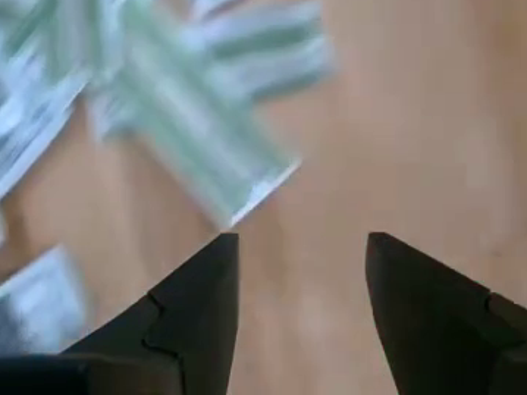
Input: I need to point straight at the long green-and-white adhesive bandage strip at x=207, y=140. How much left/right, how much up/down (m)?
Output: 0.031 left, then 0.005 up
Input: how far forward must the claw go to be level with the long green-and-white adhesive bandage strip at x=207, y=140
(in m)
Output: 0.070
